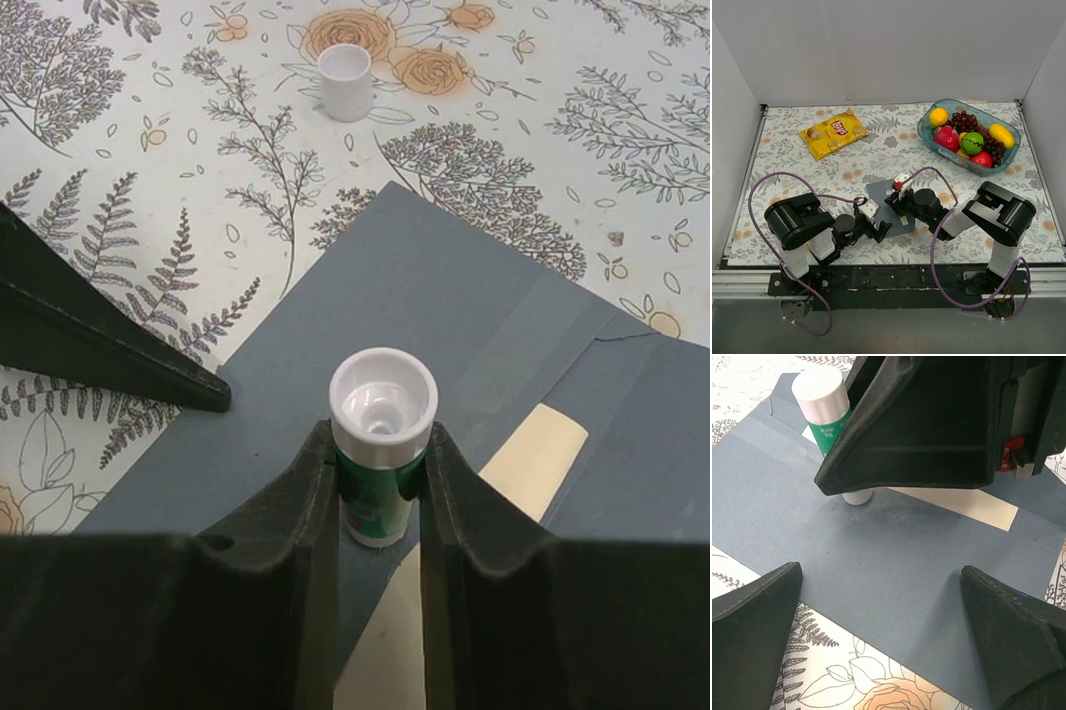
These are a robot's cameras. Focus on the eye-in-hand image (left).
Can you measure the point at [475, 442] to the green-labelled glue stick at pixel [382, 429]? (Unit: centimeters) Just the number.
7.7

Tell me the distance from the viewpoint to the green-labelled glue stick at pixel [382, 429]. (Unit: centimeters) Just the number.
10.5

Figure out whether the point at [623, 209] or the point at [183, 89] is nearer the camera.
point at [623, 209]

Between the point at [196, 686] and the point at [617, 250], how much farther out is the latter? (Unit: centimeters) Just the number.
15.8

